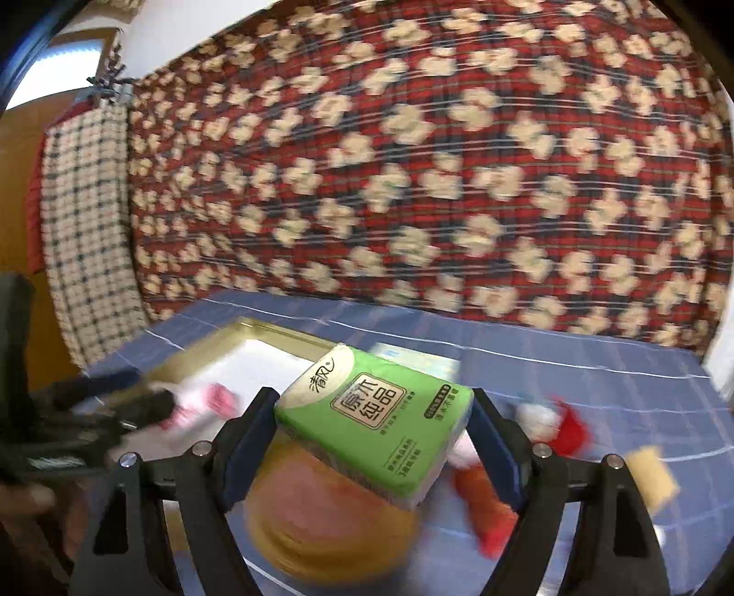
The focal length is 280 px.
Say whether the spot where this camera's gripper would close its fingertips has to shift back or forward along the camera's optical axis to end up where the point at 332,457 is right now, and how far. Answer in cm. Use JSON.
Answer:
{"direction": "back", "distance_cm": 4.2}

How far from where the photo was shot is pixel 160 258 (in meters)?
0.738

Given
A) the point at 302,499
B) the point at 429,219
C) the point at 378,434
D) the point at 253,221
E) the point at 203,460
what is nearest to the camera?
the point at 203,460

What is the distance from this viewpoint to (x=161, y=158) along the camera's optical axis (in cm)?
55.0

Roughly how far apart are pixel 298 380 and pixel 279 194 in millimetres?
475

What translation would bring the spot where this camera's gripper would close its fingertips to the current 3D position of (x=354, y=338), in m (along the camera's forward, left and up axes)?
(0.308, 0.026, 0.002)

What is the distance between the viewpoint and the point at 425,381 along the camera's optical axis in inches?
4.13

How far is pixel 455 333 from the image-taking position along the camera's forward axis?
43.9 centimetres

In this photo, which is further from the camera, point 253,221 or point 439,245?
point 253,221

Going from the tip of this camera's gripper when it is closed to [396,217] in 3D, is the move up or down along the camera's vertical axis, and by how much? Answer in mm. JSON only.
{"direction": "up", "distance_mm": 196}

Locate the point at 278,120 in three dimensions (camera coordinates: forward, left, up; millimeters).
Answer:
(421, 174, 372)

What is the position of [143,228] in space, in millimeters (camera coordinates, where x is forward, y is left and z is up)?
(706, 787, 304)

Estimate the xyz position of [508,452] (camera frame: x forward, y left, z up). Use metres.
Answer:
(0.071, -0.042, -0.041)

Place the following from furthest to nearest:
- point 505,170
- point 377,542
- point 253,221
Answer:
1. point 253,221
2. point 505,170
3. point 377,542

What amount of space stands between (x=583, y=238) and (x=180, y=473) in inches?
20.70

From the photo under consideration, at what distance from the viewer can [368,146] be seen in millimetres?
394

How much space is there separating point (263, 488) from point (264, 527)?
2.9cm

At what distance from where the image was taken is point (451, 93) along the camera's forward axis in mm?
311

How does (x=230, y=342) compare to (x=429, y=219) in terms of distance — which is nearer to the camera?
(x=230, y=342)

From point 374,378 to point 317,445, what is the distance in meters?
0.035

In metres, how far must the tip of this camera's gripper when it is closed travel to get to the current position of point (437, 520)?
0.136

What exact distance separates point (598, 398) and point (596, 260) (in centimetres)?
23.5

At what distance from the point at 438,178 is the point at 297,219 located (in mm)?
268

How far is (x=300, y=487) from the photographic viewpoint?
0.155 meters

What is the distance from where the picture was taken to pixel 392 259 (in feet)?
1.571

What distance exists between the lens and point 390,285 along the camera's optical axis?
50.8cm

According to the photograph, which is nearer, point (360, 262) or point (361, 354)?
point (361, 354)
